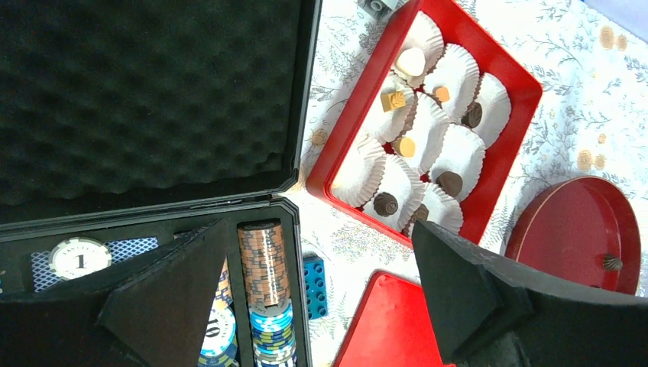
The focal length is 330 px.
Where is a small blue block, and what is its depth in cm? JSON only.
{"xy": [313, 263], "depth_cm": 35.2}
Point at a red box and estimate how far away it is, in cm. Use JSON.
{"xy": [462, 30], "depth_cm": 37.4}
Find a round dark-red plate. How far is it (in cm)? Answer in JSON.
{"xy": [577, 223], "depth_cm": 53.0}
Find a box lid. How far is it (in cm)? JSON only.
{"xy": [153, 95], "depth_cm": 22.1}
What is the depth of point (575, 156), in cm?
52.2
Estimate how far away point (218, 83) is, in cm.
23.0
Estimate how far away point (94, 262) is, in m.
0.253
